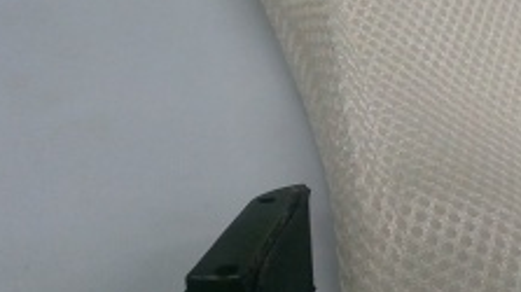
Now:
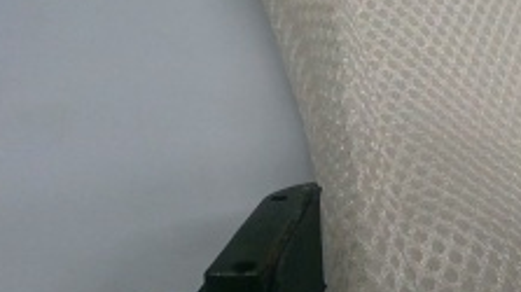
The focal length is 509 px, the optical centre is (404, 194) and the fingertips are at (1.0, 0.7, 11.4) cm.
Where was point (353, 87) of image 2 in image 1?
[348, 79]
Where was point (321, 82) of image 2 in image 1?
[321, 77]
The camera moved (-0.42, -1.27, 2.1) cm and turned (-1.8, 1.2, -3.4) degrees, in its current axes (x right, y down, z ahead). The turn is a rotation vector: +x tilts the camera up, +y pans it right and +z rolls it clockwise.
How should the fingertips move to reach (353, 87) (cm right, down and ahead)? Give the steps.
In image 1: (348, 79)
Lens distortion: small
With the camera's turn undone = (348, 79) rotated by (1.8, -1.2, 3.4) degrees = (344, 58)
Parallax in y = 58 - 87 = -29 px
Pixels from centre = 58 - 194 = -136 px
Depth = (focal length · move down - pixels from centre · move ahead) / parallax = (509 · (-1.27) - (-136) · 2.1) / (-29) = (-646.43 - (-285.6)) / (-29) = -360.83 / (-29) = 12.4 cm
Right of the camera = (x - centre x) · depth / focal length = (353 - 404) · 12.4 / 509 = -1.2 cm
Down from the camera = (y - centre y) · depth / focal length = (87 - 194) · 12.4 / 509 = -2.6 cm
From the fingertips = (right, down, depth) - fingertips = (-1.2, -2.6, 12.4) - (1.0, 0.7, 11.4) = (-2.2, -3.3, 1.0) cm
Between the fingers? no
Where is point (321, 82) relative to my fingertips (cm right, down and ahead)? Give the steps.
In image 1: (321, 77)
Lens distortion: small
With the camera's turn undone = (321, 77) rotated by (1.8, -1.2, 3.4) degrees = (317, 54)
Parallax in y = 54 - 82 = -28 px
Pixels from centre = 54 - 194 = -140 px
Depth = (focal length · move down - pixels from centre · move ahead) / parallax = (509 · (-1.27) - (-140) · 2.1) / (-28) = (-646.43 - (-294)) / (-28) = -352.43 / (-28) = 12.6 cm
Right of the camera = (x - centre x) · depth / focal length = (321 - 404) · 12.6 / 509 = -2.1 cm
Down from the camera = (y - centre y) · depth / focal length = (82 - 194) · 12.6 / 509 = -2.8 cm
From the fingertips = (right, down, depth) - fingertips = (-2.1, -2.8, 12.6) - (1.0, 0.7, 11.4) = (-3.1, -3.5, 1.2) cm
Between the fingers? no
